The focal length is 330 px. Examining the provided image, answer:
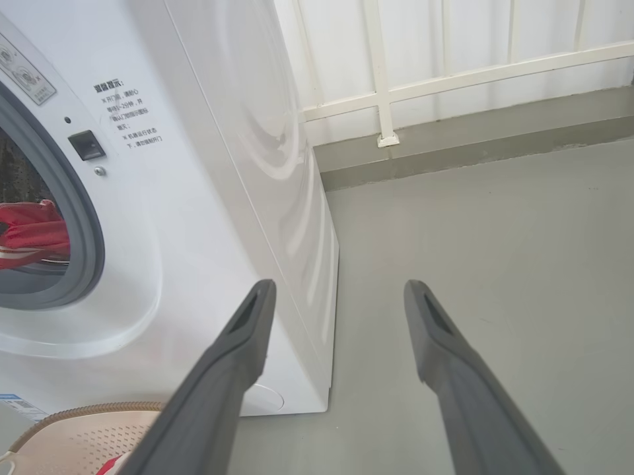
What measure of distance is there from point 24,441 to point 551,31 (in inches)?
53.52

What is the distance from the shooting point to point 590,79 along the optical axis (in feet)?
2.990

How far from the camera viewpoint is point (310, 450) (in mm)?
435

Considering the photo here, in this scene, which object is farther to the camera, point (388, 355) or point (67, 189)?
point (388, 355)

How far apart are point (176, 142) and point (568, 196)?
85.0 centimetres

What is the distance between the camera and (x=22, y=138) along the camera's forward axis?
24.7 cm

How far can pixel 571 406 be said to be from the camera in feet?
1.280

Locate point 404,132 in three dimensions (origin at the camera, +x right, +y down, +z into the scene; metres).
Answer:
(0.279, -0.334, 1.019)

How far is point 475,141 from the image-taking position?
2.945ft

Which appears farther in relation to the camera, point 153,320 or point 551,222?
point 551,222

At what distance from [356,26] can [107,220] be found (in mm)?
791

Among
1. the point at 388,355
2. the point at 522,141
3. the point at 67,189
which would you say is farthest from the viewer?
the point at 522,141

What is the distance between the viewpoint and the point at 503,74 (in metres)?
0.844

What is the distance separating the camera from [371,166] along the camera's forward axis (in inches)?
37.11

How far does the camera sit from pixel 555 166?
0.841 meters

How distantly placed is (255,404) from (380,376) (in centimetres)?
19.0

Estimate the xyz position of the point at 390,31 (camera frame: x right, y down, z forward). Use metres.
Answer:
(0.192, -0.538, 0.827)

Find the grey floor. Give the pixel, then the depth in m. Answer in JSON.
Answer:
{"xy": [568, 264], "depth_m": 0.570}

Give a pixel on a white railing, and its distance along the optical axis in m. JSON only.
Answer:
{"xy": [504, 70], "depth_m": 0.839}
